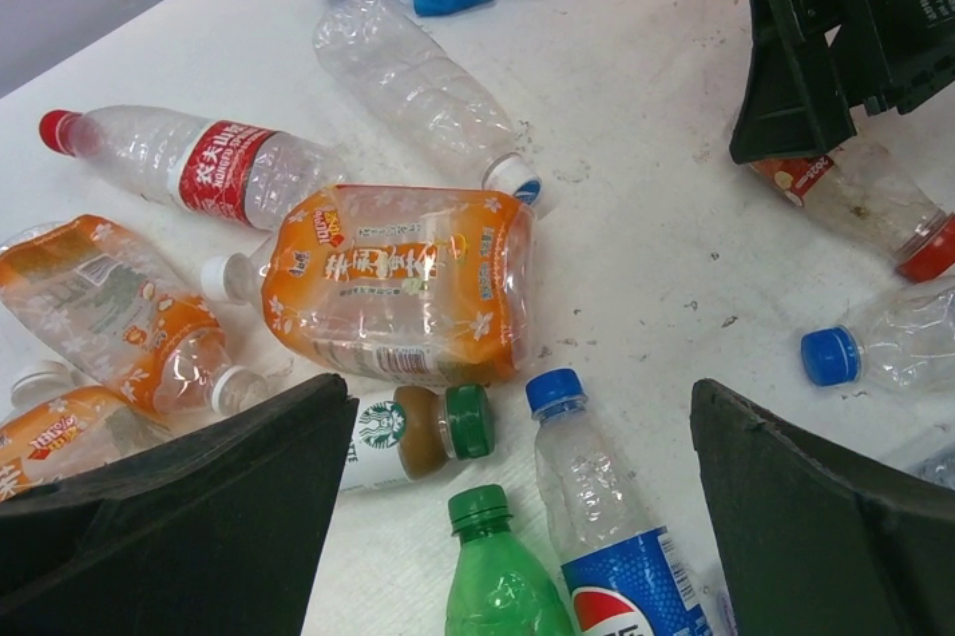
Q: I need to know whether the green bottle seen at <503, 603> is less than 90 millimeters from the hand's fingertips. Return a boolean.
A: False
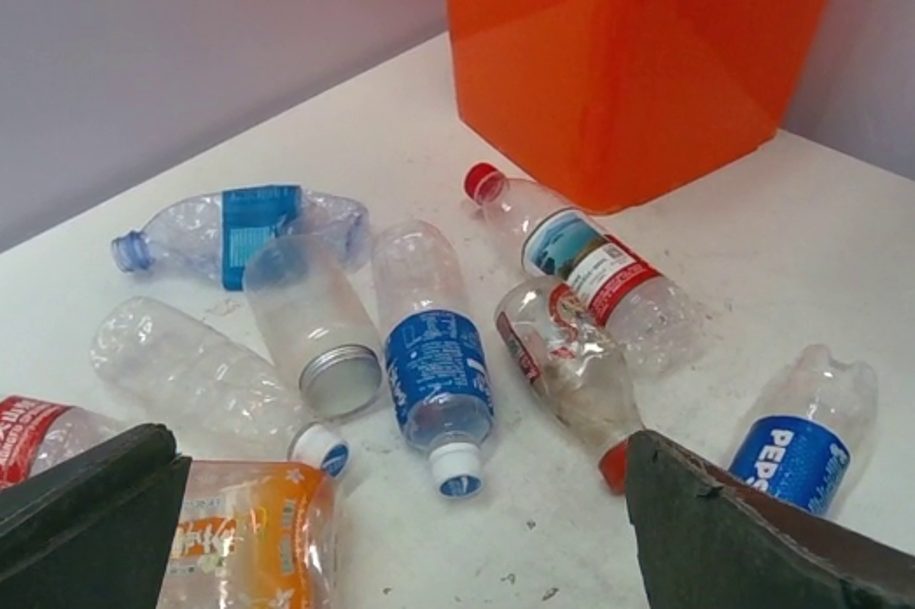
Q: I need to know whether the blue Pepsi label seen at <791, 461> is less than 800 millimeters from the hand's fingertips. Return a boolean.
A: True
